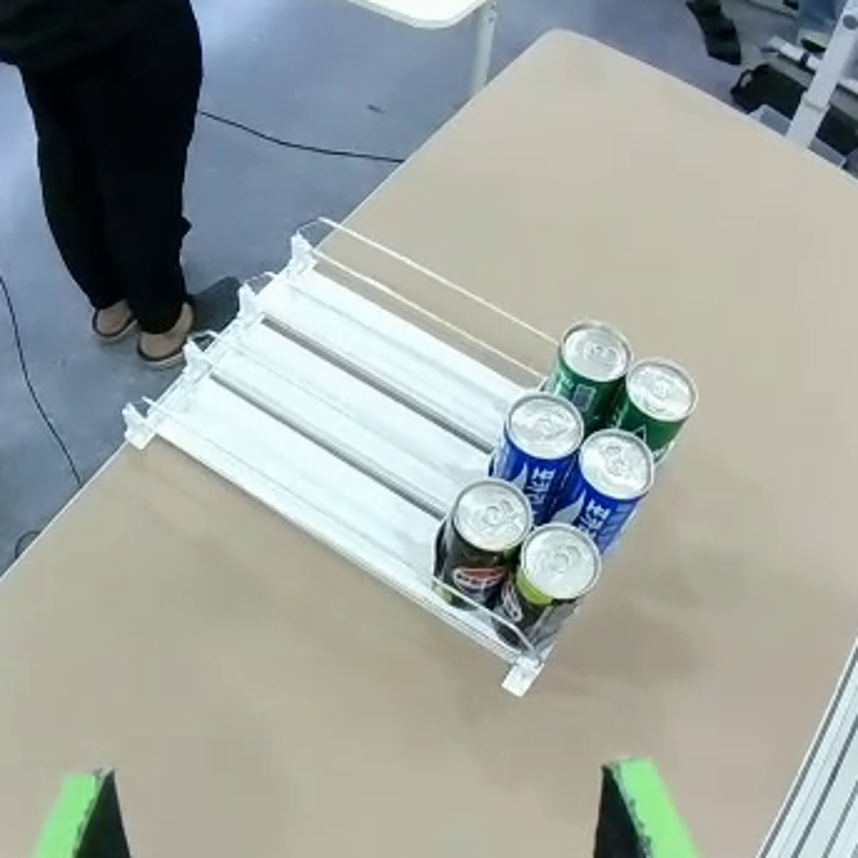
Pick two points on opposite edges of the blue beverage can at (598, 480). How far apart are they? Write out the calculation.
Physical size ≈ 4.7 cm
Edges: (575, 466), (636, 505)
Size in the image = √((636 − 575)² + (505 − 466)²) = 72 px
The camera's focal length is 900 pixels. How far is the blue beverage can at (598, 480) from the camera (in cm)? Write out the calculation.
Depth = focal length × physical size / size in the image = 900 × 4.7 / 72 = 58.8 cm
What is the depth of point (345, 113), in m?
2.209
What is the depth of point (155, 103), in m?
1.218
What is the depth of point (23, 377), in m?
1.820
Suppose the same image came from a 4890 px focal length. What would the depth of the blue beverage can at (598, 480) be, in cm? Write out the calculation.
Depth = focal length × physical size / size in the image = 4890 × 4.7 / 72 = 319.2 cm
